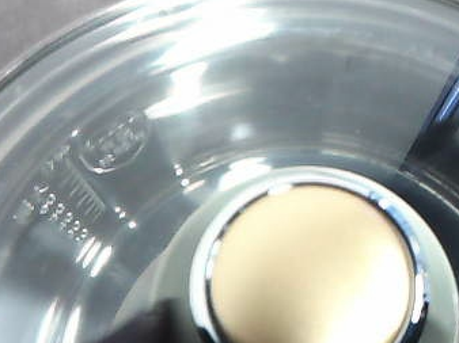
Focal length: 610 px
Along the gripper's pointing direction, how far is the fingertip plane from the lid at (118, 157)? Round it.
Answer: 9 centimeters
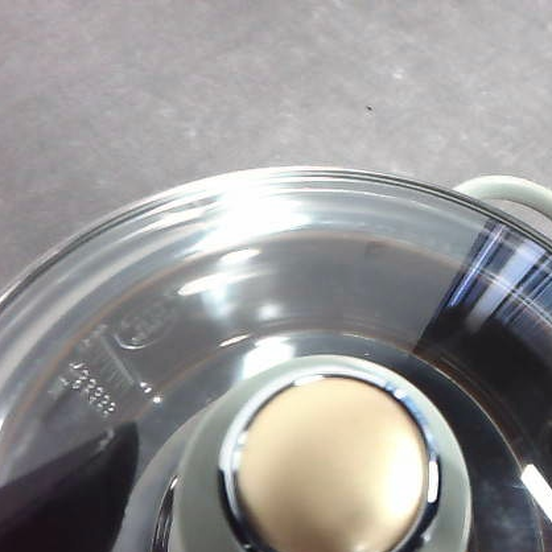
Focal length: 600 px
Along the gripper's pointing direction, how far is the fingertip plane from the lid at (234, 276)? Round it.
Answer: 11 centimeters
